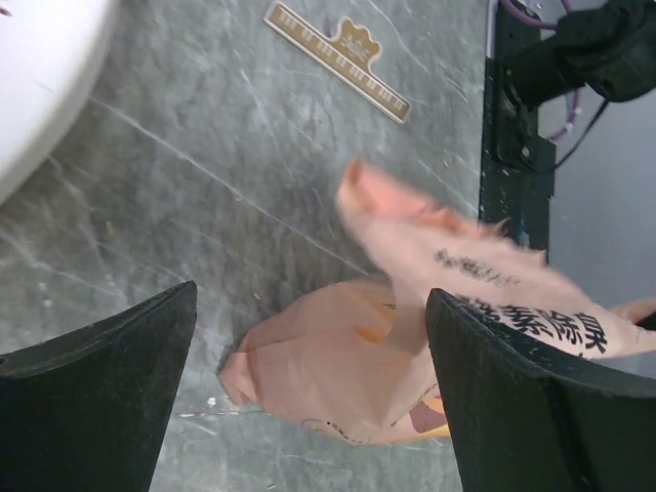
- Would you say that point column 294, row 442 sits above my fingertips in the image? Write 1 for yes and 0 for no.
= 0
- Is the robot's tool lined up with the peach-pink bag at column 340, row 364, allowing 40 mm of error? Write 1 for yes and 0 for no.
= 0
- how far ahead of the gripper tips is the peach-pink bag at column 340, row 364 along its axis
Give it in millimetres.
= 7
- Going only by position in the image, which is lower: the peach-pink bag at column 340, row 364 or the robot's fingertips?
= the peach-pink bag at column 340, row 364
